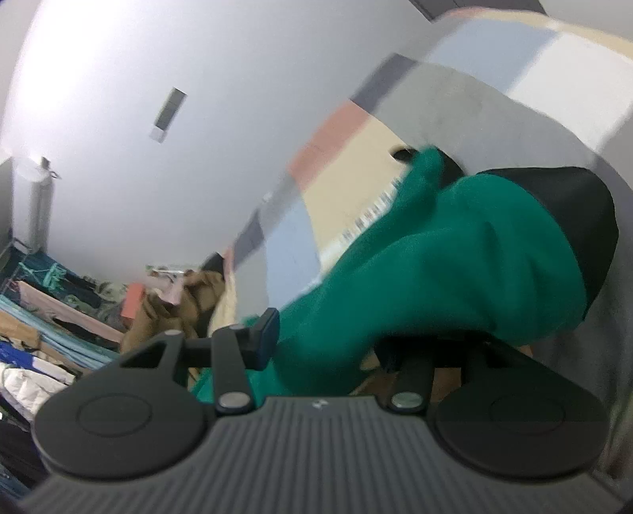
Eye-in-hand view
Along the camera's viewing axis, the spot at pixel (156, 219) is 69.2 in out.
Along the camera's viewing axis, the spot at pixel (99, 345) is 55.3 in out.
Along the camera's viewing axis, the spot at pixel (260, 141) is 61.7 in out.
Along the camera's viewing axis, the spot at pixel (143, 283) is 80.8 in out.
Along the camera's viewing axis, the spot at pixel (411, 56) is 18.9 in out.
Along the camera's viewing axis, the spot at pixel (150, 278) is 78.3 in out.
